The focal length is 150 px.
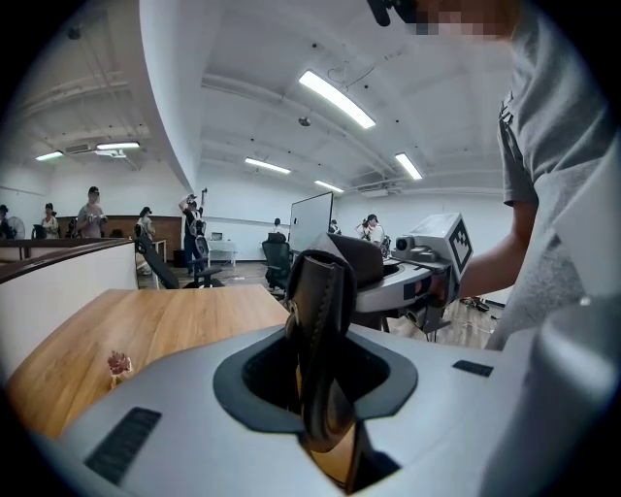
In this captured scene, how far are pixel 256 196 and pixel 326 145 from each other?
2732 mm

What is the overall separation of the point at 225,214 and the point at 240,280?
2334 mm

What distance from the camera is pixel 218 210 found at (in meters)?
4.008

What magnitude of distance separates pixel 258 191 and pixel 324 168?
2.334 m

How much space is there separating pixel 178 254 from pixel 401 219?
681.8cm

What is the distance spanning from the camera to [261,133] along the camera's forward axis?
2852 mm

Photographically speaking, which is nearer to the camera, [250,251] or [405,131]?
[405,131]

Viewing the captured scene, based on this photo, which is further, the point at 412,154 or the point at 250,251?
the point at 250,251

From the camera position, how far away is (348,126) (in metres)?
2.612

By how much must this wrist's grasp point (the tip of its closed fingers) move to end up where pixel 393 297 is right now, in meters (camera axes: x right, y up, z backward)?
(0.078, 0.003, -0.028)

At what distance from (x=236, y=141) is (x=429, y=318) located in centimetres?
453.2

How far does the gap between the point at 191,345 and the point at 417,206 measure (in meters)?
5.406

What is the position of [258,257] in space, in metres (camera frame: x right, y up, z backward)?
(-1.858, -0.305, -4.955)

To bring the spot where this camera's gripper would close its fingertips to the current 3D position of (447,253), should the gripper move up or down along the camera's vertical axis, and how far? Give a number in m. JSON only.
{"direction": "up", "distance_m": 0.048}

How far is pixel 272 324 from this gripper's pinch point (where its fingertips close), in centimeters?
51.3

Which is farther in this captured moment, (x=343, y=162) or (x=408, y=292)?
(x=343, y=162)

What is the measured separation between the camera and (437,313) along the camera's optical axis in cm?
15.2

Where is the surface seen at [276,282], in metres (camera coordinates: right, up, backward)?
(-0.514, -0.493, -2.057)

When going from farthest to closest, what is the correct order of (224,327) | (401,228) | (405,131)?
(401,228)
(405,131)
(224,327)

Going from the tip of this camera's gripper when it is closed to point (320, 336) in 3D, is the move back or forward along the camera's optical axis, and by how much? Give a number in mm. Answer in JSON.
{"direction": "back", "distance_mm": 33}

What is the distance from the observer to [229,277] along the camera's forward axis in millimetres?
3212

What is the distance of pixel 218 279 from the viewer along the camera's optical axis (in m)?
2.968

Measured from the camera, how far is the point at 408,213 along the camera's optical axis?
13.586 feet

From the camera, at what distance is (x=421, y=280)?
0.145 m

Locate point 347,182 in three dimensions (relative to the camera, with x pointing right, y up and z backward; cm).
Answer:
(140.2, 255.7, -527.4)

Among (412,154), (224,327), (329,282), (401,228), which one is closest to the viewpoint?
(329,282)

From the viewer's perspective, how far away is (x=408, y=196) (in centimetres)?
414.6
